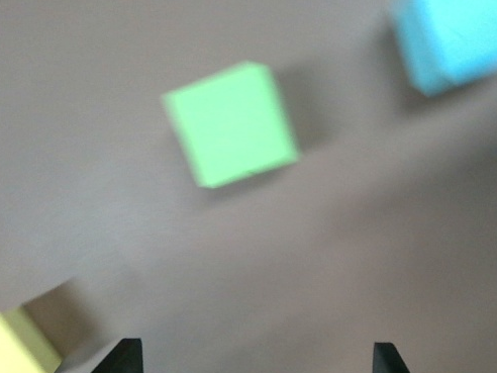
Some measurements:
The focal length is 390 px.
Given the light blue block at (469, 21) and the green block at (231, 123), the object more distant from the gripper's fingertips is the light blue block.
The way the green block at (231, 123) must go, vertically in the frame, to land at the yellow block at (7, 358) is down.
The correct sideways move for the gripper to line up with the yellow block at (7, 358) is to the left.
